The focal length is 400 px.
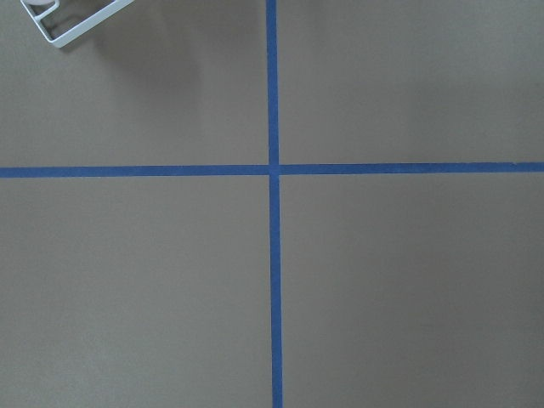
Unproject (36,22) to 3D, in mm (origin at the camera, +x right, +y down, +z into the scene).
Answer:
(-225, -176, 376)

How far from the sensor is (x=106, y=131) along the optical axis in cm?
38.9

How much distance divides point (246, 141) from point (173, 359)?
22.6cm

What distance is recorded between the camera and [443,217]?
391 mm

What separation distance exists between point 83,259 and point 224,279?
0.141 metres

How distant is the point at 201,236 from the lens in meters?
0.391

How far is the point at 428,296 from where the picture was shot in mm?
394

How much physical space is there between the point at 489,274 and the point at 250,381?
259mm

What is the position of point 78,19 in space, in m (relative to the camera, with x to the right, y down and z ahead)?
(-0.185, -0.178, 0.376)

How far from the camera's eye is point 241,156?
390mm

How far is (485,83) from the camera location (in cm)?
38.0

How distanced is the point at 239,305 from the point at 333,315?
0.095 m

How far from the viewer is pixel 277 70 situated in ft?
1.254

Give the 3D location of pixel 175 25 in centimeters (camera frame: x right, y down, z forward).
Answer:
(-9.5, -17.7, 38.8)

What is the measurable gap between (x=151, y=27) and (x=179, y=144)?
11.7cm

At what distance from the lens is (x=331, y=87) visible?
38.2 cm

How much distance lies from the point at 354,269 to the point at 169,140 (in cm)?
22.4

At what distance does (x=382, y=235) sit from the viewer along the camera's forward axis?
392 mm
